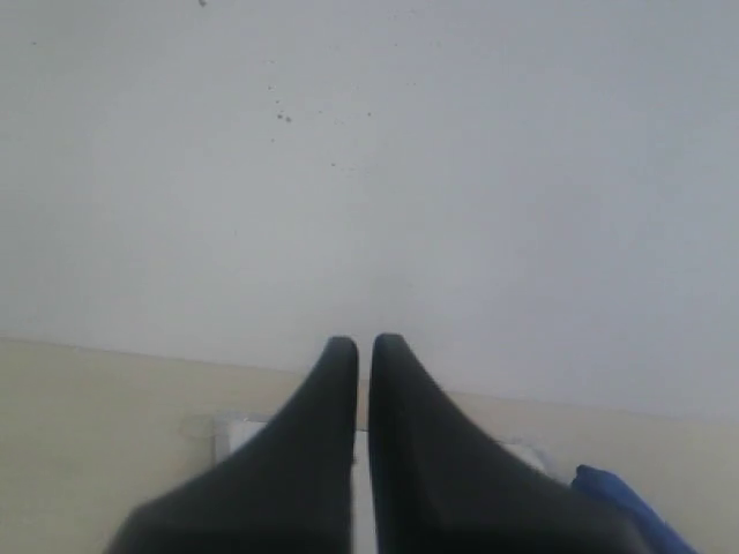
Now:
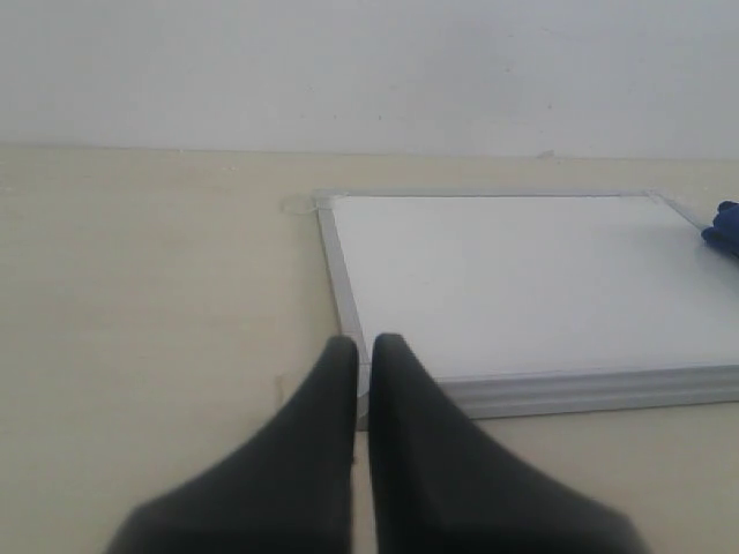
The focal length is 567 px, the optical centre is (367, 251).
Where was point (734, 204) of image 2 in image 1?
[590, 469]
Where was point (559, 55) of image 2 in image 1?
[450, 310]
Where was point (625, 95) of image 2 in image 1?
[504, 347]
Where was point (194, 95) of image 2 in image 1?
[117, 304]
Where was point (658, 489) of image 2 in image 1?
out of view
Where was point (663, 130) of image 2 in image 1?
[536, 380]
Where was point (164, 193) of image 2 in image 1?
[63, 401]
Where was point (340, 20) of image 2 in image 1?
[266, 259]
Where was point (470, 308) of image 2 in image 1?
out of view
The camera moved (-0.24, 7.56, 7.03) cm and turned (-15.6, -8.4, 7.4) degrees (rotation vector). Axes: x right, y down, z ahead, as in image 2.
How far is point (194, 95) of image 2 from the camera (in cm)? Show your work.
Match in image 1: (117, 304)
Lens distortion: small
Corrected for the turn = (117, 304) rotated by (15.6, 8.4, -7.4) degrees = (209, 175)
Disparity in y = 175 − 95 = 80 px
Pixels from centre = 175 − 251 = -76 px
Depth = (focal length × move down − pixels from centre × move ahead) ÷ disparity = (567 × 7.56 − (-76) × 7.03) ÷ 80 = (4286.52 − (-534.28)) ÷ 80 = 4820.8 ÷ 80 = 60.3 cm
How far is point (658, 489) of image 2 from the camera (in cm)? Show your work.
Match in image 1: out of view, so can't triangulate
Depth by eye ≈ 32.0 cm
